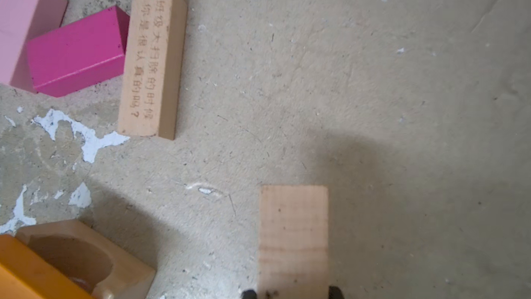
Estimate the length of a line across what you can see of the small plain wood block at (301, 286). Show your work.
Real span ≈ 2.4 cm
Opposite edges: (258, 286), (328, 287)
Apparent span = √((328 − 258)² + (287 − 286)²) = 70 px
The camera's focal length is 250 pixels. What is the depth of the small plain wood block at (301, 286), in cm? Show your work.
Depth = focal length × real span ÷ apparent span = 250 × 2.4 ÷ 70 = 8.6 cm
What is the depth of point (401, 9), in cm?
13.0
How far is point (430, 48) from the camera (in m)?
0.13
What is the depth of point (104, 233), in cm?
14.6
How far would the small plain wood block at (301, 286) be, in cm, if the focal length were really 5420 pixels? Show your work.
Depth = focal length × real span ÷ apparent span = 5420 × 2.4 ÷ 70 = 185.8 cm
